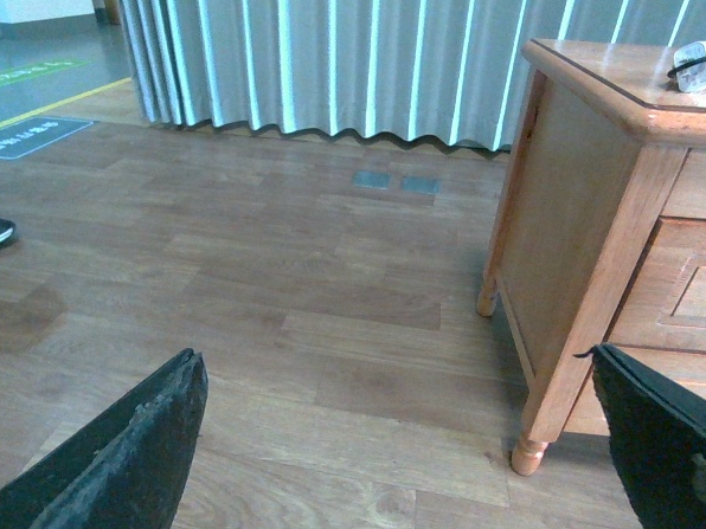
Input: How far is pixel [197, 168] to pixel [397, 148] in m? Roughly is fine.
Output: 0.8 m
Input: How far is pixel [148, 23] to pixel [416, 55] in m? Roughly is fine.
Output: 1.0 m
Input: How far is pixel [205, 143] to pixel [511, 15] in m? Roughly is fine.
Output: 1.2 m
